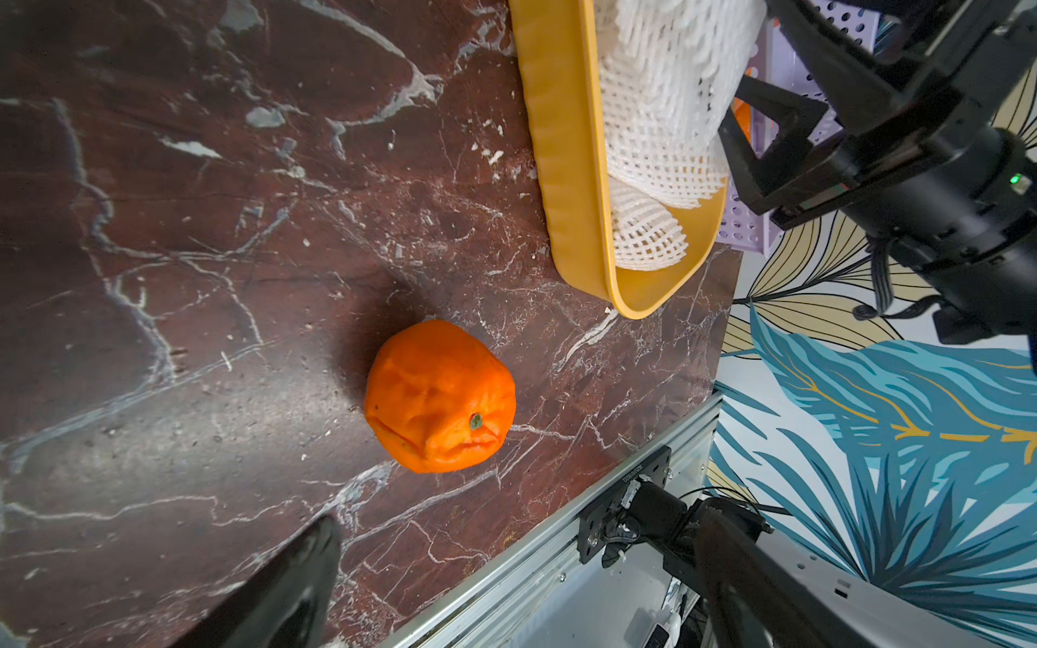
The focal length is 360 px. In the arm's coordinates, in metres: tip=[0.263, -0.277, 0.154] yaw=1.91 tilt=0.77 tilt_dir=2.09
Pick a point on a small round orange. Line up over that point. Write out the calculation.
Small round orange: pixel (440, 387)
Where the gripper would land: (335, 358)
Offset right in the picture ≈ 0.027 m
Offset up in the picture ≈ -0.003 m
Picture right, in the arm's axes = (cos(yaw), sin(yaw)) = (cos(1.91), sin(1.91)) = (-0.333, 0.943)
Picture up, in the arm's axes = (-sin(yaw), cos(yaw)) = (-0.943, -0.333)
Move = offset right × picture right + offset up × picture up = 0.027 × (-0.333, 0.943) + (-0.003) × (-0.943, -0.333) = (-0.006, 0.026) m
Goal = tip + move = (0.263, -0.277) + (-0.006, 0.026) = (0.257, -0.251) m
Length of the move = √((-0.006)² + 0.026²) = 0.027 m
Lined up before the move (within 0.02 m)? 0.027 ≥ 0.02, so no
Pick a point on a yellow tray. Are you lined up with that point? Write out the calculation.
Yellow tray: pixel (556, 41)
Where the gripper would land: (335, 358)
Offset right in the picture ≈ 0.111 m
Offset up in the picture ≈ 0.141 m
Picture right, in the arm's axes = (cos(yaw), sin(yaw)) = (cos(1.91), sin(1.91)) = (-0.333, 0.943)
Picture up, in the arm's axes = (-sin(yaw), cos(yaw)) = (-0.943, -0.333)
Move = offset right × picture right + offset up × picture up = 0.111 × (-0.333, 0.943) + 0.141 × (-0.943, -0.333) = (-0.170, 0.058) m
Goal = tip + move = (0.263, -0.277) + (-0.170, 0.058) = (0.093, -0.219) m
Length of the move = √((-0.170)² + 0.058²) = 0.180 m
Lined up (within 0.02 m)? 0.180 ≥ 0.02, so no
